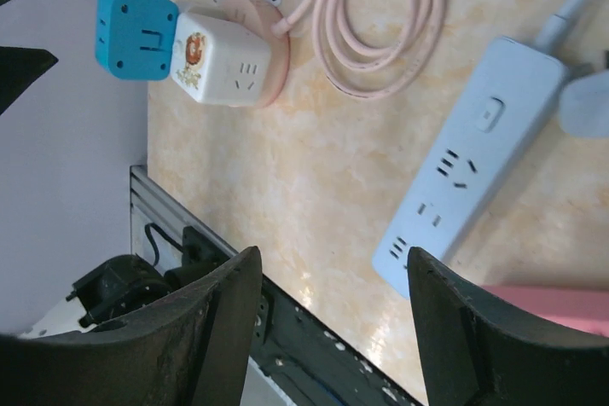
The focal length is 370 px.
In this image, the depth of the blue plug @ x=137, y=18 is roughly 26.7 cm.
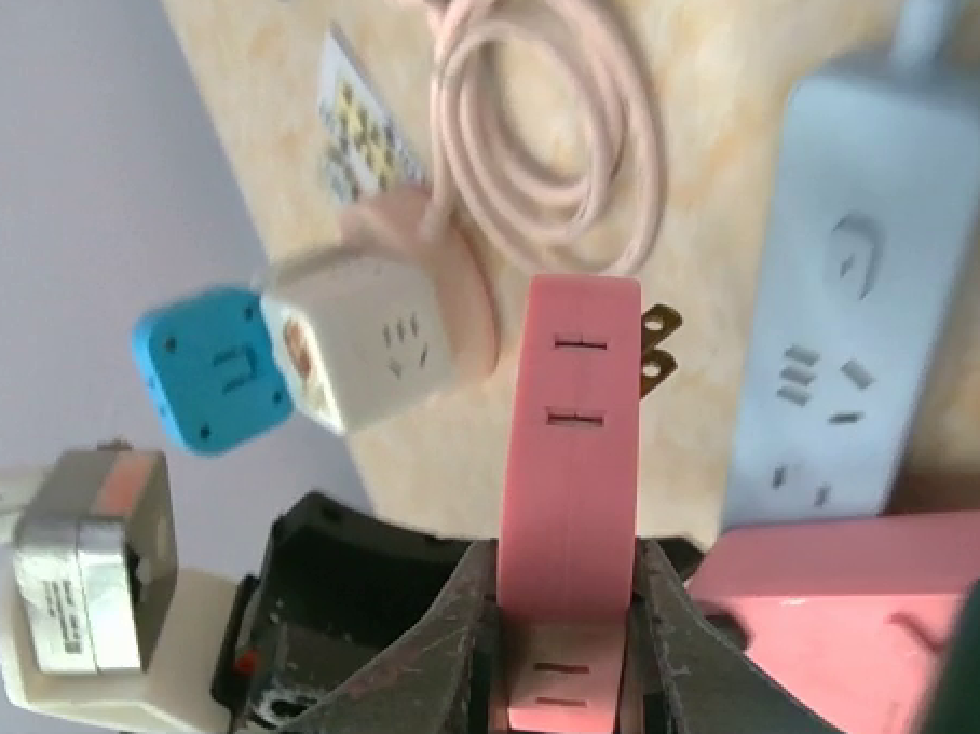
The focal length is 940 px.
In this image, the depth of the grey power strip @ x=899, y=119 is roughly 18.3 cm.
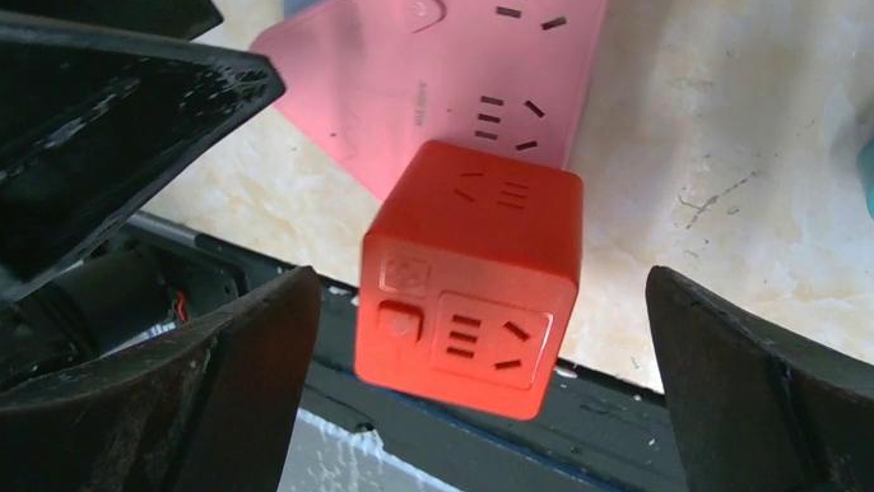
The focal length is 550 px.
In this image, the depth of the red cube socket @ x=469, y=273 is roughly 14.5 cm.
